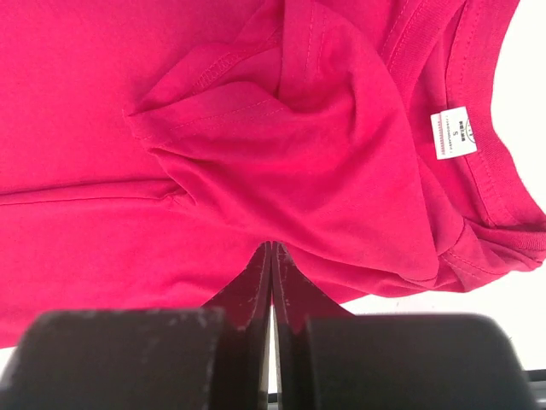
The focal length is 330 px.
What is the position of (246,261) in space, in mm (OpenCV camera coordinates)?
(-20, 40, 247)

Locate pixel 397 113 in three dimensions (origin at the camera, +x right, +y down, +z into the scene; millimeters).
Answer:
(72, -55, 191)

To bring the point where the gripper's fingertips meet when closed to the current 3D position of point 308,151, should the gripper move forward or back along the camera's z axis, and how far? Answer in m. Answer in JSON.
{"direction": "forward", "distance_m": 0.053}

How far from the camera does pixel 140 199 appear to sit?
0.23 metres

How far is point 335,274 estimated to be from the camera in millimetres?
242

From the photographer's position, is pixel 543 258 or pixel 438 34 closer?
pixel 438 34

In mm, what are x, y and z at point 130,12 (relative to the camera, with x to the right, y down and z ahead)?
(-81, -109, 182)

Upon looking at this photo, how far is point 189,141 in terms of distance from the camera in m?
0.20

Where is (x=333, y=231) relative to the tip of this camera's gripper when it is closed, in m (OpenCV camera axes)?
(0.040, -0.003, 0.067)

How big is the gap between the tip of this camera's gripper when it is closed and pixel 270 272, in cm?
4.5

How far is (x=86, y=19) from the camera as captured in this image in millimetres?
185

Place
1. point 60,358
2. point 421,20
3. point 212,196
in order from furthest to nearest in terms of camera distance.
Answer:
point 212,196
point 421,20
point 60,358

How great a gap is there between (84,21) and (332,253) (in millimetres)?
205

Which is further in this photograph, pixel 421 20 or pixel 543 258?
pixel 543 258

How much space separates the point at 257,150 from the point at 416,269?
0.13m

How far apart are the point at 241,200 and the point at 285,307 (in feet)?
0.47

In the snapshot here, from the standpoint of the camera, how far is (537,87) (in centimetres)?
21.5

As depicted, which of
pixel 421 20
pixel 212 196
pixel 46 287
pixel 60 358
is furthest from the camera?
pixel 46 287

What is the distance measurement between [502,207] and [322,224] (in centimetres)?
12.3

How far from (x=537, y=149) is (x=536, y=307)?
0.471 feet

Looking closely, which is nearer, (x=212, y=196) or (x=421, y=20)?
(x=421, y=20)

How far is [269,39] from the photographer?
17.9 centimetres

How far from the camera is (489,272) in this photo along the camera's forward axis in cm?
22.3

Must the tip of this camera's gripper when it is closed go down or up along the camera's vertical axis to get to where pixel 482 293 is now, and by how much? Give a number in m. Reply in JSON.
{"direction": "down", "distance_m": 0.054}

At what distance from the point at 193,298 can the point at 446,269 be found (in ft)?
0.62

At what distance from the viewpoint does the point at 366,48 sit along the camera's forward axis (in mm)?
179

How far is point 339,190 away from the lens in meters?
0.20
